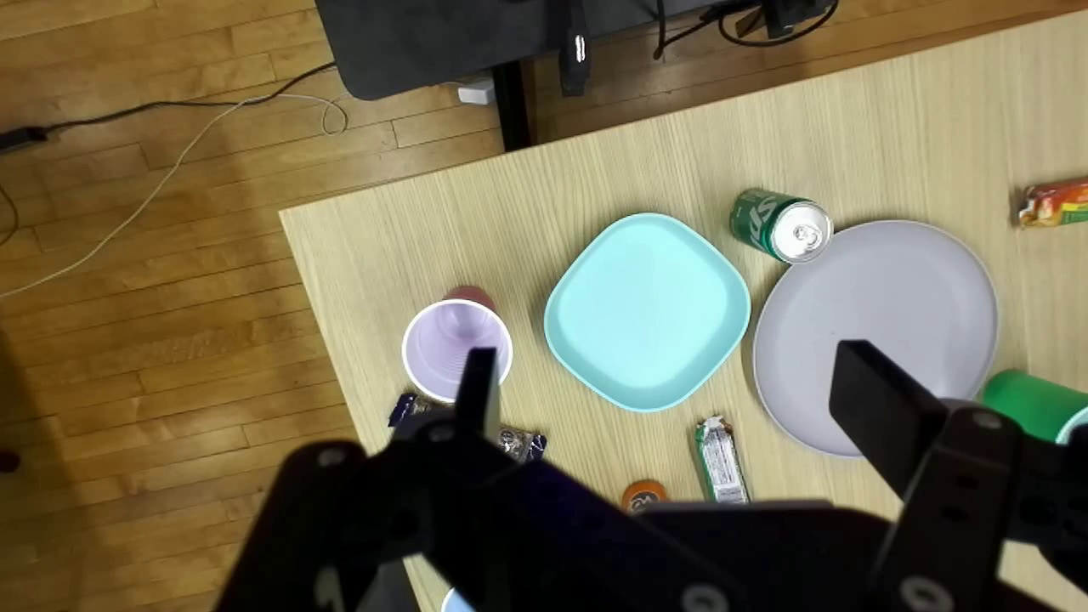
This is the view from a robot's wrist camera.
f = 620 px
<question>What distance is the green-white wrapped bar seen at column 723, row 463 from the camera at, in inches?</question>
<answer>Roughly 26.5 in.</answer>
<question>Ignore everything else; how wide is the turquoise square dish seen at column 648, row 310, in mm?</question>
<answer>Approximately 187 mm.</answer>
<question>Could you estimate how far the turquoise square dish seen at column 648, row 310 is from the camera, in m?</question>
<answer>0.651 m, roughly.</answer>
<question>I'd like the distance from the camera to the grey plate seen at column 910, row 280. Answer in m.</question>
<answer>Roughly 0.651 m.</answer>
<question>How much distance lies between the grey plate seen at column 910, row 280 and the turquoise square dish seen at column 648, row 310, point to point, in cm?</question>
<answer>I get 27.5 cm.</answer>
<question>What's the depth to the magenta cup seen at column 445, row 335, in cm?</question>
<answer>About 63.8 cm from the camera.</answer>
